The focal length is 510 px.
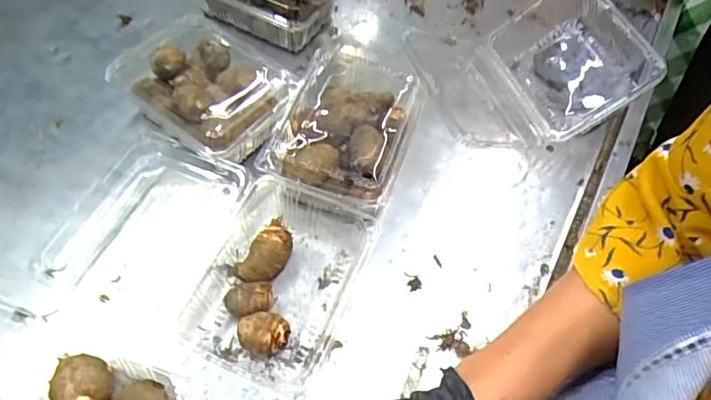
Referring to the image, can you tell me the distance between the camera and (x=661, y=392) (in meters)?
0.21

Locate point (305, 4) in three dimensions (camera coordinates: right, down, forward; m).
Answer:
(-0.061, -0.237, 0.619)

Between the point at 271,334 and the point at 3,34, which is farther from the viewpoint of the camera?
the point at 3,34

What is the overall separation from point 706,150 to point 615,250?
0.08 meters

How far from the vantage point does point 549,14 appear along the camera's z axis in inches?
24.40

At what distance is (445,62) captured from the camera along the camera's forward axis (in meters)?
0.63

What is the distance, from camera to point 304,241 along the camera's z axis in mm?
510

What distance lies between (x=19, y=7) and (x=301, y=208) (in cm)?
49.0

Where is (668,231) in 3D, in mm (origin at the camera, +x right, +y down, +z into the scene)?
(206, 21, 334)

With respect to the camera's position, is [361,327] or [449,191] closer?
[361,327]

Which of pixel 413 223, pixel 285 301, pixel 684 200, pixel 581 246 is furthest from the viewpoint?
pixel 413 223

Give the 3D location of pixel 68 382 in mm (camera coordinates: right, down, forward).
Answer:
(-218, 139, 387)

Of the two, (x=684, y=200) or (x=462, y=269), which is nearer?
(x=684, y=200)

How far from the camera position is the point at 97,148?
0.56 metres

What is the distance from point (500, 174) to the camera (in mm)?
572

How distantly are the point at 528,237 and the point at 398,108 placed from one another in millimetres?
191

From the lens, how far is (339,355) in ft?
1.48

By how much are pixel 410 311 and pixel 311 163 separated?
0.552 ft

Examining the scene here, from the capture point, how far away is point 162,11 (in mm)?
692

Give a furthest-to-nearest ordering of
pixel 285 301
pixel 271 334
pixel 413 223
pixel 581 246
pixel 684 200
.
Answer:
pixel 413 223 → pixel 285 301 → pixel 271 334 → pixel 581 246 → pixel 684 200

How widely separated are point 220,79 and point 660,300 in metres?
0.48

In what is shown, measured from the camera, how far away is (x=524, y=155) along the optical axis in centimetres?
57.2

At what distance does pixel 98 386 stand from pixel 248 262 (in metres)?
0.15
